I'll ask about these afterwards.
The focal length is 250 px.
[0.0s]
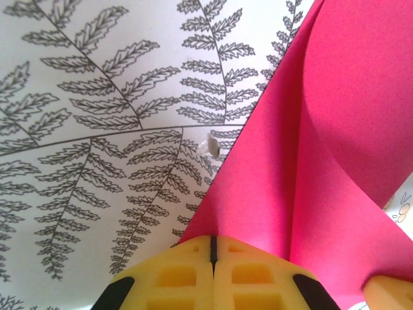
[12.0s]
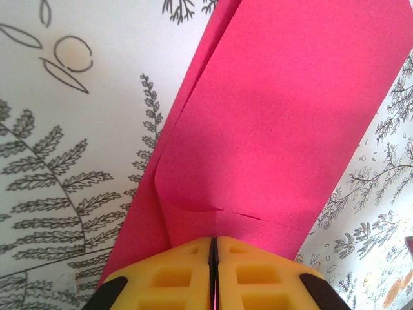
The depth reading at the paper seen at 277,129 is 94 mm.
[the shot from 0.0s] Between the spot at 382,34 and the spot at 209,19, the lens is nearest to the spot at 209,19.
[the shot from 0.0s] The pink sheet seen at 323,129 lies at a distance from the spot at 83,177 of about 82 mm.
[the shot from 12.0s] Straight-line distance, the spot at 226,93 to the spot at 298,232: 84 mm.
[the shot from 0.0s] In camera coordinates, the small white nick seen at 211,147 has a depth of 79 mm.
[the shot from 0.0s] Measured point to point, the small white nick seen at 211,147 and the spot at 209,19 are 36 mm apart.
